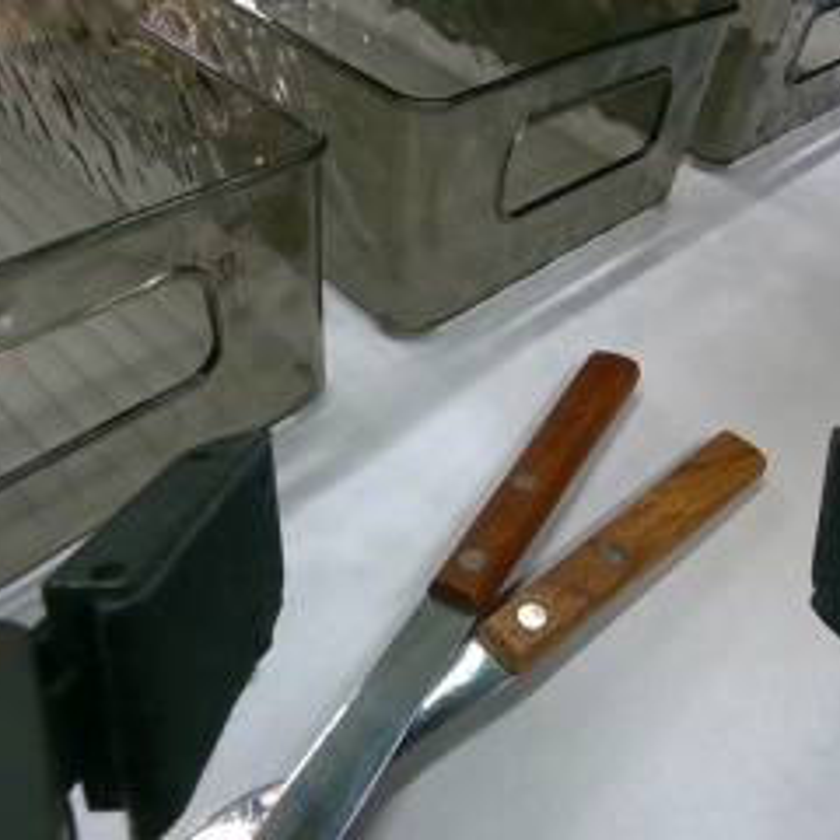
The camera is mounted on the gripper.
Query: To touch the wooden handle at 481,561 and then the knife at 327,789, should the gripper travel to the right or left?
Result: left
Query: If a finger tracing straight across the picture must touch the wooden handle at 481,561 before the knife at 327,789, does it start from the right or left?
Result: right
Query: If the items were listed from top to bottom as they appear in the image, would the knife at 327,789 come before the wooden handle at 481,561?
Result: no
